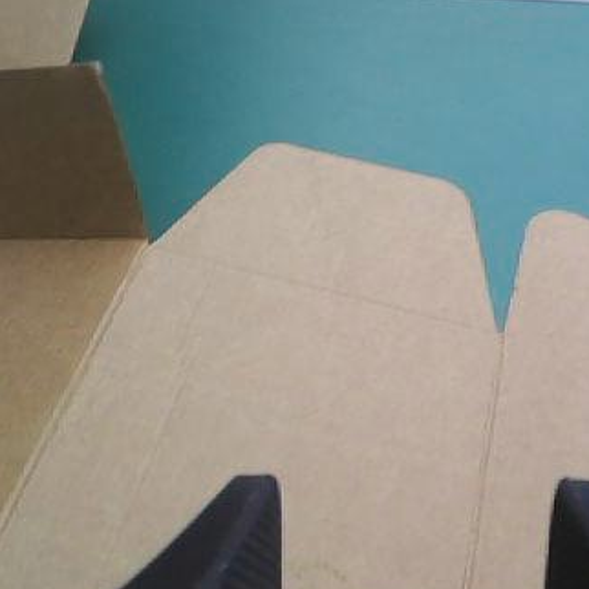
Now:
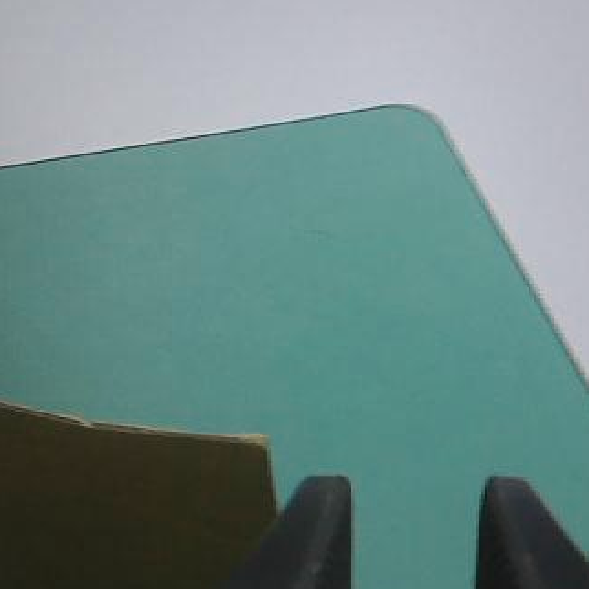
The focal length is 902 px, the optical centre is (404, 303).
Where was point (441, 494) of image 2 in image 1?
out of view
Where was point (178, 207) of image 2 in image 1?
[585, 52]
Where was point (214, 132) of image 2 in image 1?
out of view
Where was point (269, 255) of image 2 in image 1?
out of view
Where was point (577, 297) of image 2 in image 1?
out of view
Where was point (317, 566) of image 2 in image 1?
on the gripper
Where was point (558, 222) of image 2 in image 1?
out of view
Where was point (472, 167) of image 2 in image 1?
out of view
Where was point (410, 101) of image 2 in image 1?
out of view
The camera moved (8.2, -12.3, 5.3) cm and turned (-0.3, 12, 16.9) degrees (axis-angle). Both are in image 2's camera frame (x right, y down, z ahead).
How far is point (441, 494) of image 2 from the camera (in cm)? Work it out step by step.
Match in image 1: out of view, so can't triangulate
Depth ≈ 44.6 cm
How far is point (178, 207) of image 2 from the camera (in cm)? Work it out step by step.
Match in image 1: (585, 52)
Lens distortion: small
Corrected for the turn = (585, 52) rotated by (0.3, -12, -16.9) degrees = (316, 36)
Disparity in y = 36 - 207 = -171 px
Pixels from centre = 36 - 303 = -267 px
Depth = (focal length · move down - pixels from centre · move ahead) / disparity = (902 · (-12.3) - (-267) · 5.3) / (-171) = (-11094.6 - (-1415.1)) / (-171) = -9679.5 / (-171) = 56.6 cm
